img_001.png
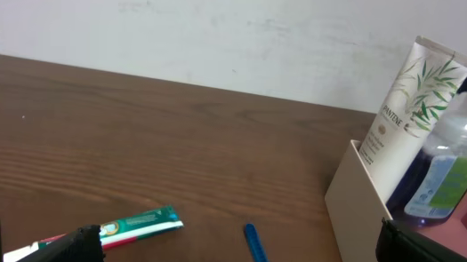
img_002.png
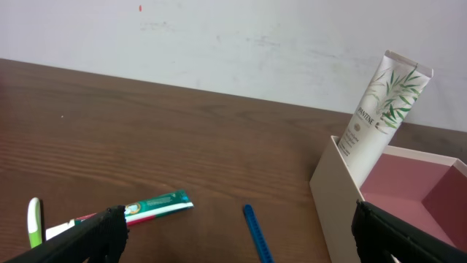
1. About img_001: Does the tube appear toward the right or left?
Right.
